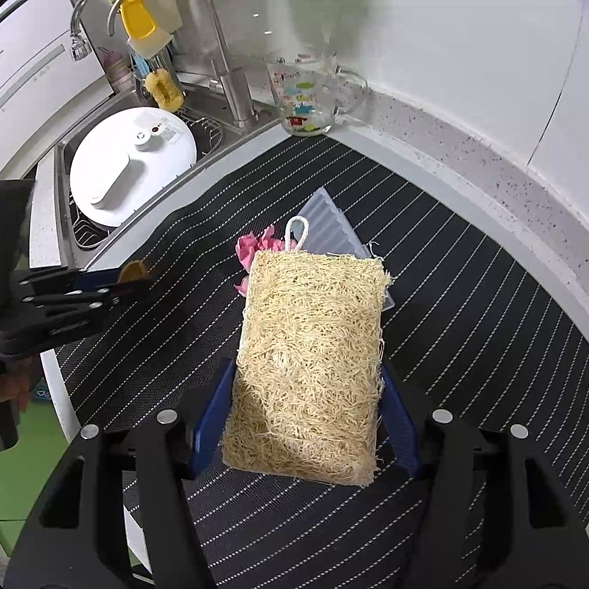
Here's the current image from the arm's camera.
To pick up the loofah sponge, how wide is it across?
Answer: 5.9 centimetres
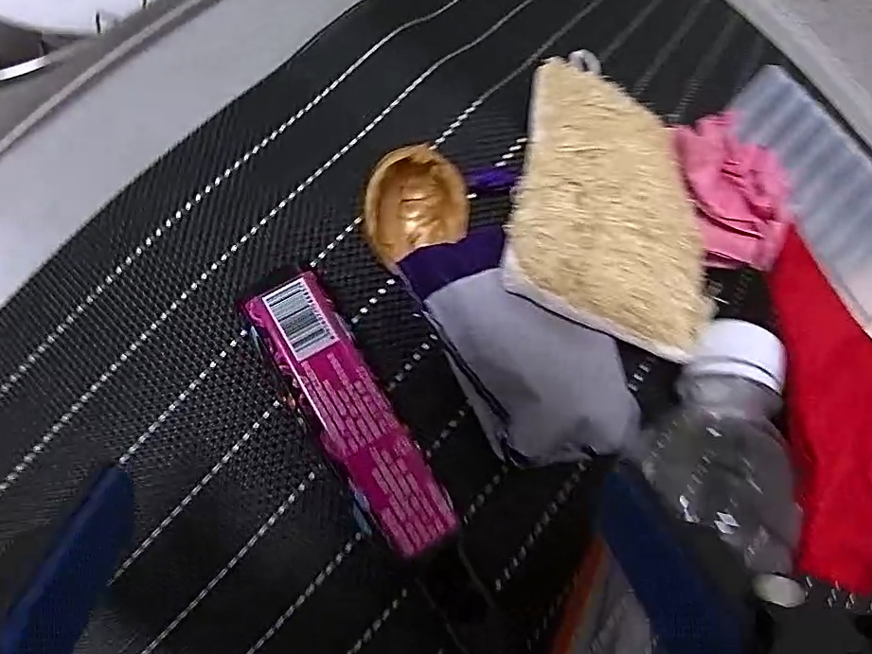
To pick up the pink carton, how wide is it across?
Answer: 1.8 centimetres
